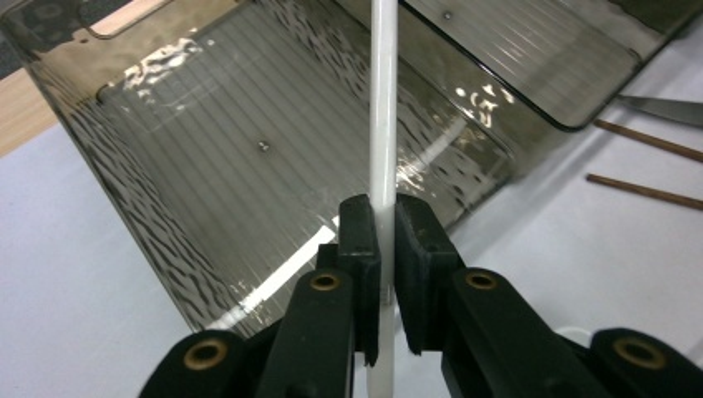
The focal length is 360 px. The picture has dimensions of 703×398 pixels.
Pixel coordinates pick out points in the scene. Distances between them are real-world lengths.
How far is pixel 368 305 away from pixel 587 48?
294mm

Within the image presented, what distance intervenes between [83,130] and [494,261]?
250 millimetres

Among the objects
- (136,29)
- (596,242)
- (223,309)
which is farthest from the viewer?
(136,29)

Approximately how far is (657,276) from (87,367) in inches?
13.68

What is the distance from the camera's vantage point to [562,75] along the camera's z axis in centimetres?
26.1

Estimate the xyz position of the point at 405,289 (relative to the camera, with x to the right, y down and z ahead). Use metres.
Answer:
(0.012, 0.021, 0.082)

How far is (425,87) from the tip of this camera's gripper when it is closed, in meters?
0.10

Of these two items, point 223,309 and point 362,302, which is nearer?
point 362,302

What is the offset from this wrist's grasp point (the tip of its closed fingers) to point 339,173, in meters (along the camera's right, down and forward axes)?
(-0.018, -0.025, 0.131)

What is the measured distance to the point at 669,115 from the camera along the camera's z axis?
24.3cm

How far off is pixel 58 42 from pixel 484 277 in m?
0.30

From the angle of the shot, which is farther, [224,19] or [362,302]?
[224,19]

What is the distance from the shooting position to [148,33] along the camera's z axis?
271 millimetres

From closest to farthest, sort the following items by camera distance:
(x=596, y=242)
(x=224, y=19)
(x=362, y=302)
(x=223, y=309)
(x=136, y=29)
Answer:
(x=362, y=302) < (x=223, y=309) < (x=596, y=242) < (x=136, y=29) < (x=224, y=19)

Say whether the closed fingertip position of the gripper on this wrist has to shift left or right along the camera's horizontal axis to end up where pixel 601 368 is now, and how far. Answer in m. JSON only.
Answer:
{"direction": "right", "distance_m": 0.028}

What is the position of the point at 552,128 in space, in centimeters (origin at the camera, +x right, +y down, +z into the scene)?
(9.5, -3.3, 16.8)

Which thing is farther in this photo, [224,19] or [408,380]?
[224,19]

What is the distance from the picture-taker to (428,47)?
0.655ft

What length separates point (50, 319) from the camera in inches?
8.84

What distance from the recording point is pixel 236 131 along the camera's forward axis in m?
0.26

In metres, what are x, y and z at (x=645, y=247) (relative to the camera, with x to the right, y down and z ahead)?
(0.182, 0.030, 0.220)

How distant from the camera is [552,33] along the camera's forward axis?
0.901ft

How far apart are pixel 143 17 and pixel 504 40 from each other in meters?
0.27

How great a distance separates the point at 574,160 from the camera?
24.1cm

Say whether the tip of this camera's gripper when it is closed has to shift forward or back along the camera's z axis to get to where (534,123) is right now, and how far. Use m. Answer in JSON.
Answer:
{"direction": "forward", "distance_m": 0.061}

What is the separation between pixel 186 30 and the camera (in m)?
0.29

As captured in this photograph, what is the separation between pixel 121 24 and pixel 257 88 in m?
0.10
